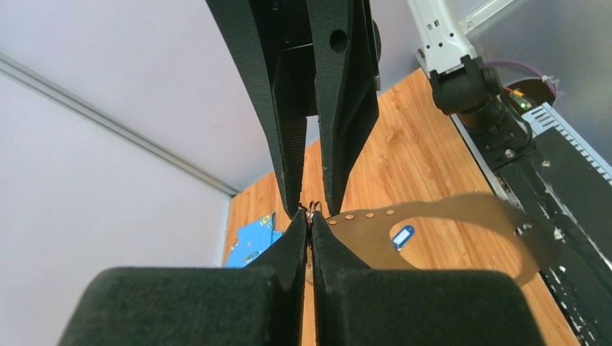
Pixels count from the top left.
Of point x=226, y=158 and point x=539, y=151, which lies nearer to the camera? Use a full sentence. Looking at point x=226, y=158 and point x=539, y=151, what sits nearer the lens is point x=539, y=151.
How far is point x=226, y=158 located from point x=537, y=55? Use a full sentence. The estimated distance from point x=537, y=55 to point x=226, y=158 is 32.4 in.
distance from camera to point x=385, y=21? Use a full sentence. The depth of point x=385, y=21 is 28.1 in.
In this picture, how far from the camera is point x=361, y=146? Use a full sentence. The camera is separated from point x=361, y=146 by 7.1 in.
Is point x=537, y=55 less than 40 in from the camera? Yes
